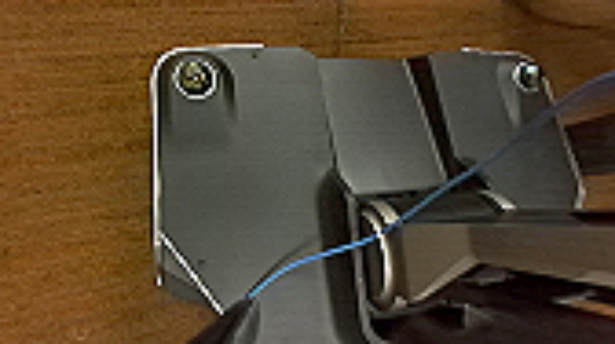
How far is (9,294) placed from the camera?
56.0 cm

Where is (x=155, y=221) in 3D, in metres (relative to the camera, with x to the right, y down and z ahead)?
(-0.177, 0.058, 0.387)

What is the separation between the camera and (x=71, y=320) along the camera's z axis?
61.4 centimetres

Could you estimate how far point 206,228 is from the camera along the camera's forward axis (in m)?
0.394

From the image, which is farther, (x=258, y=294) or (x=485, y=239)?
(x=258, y=294)

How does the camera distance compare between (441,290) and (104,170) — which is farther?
(104,170)

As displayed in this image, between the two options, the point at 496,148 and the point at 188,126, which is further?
the point at 496,148

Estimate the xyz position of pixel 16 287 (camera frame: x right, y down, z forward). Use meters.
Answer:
(-0.502, 0.200, 0.572)

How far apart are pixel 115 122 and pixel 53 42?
0.194m

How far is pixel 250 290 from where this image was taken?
14.84 inches

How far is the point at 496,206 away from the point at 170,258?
1.260 ft

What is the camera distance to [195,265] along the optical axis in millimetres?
380

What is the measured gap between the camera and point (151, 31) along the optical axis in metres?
0.713

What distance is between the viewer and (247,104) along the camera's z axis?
441 millimetres

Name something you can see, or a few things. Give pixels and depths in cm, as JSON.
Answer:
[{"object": "wooden floor", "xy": [75, 184], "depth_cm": 64.3}]

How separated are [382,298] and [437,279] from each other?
2.73 inches

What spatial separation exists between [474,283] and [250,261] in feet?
0.780

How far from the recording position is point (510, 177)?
1.718ft
